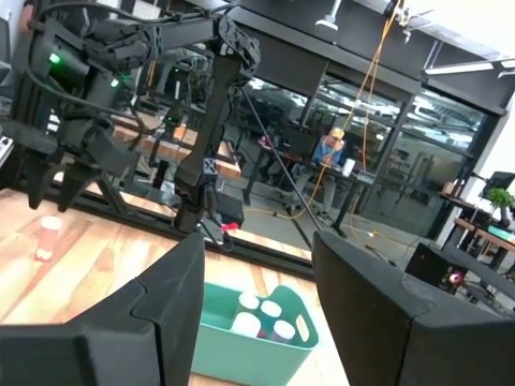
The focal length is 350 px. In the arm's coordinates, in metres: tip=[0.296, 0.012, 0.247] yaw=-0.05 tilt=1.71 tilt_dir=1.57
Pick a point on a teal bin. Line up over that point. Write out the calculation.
Teal bin: at (236, 358)
Going straight down, the gripper lands: below the picture
Gap right in the picture ≈ 0.072 m
Gap up in the picture ≈ 0.231 m
Picture right, in the arm's axes = (cos(yaw), sin(yaw)) = (cos(-0.05), sin(-0.05)) = (0.999, -0.050)
Picture up, in the arm's axes = (-sin(yaw), cos(yaw)) = (0.050, 0.999)
Move = gap right * picture right + gap up * picture up = 0.072 * (0.999, -0.050) + 0.231 * (0.050, 0.999) = (0.083, 0.227) m
Target = tip + move = (0.296, 0.012) + (0.083, 0.227) = (0.379, 0.239) m
Distance to move = sqrt(0.083^2 + 0.227^2) = 0.242 m
Lined up before the move (within 0.02 m)? 0.242 >= 0.02, so no
